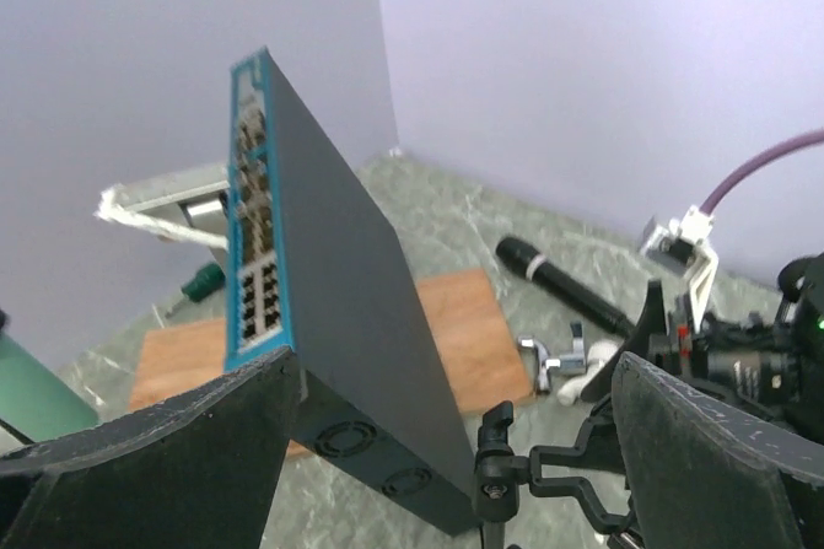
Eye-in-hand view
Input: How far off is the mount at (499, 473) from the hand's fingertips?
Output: Approx. 8.3 cm.
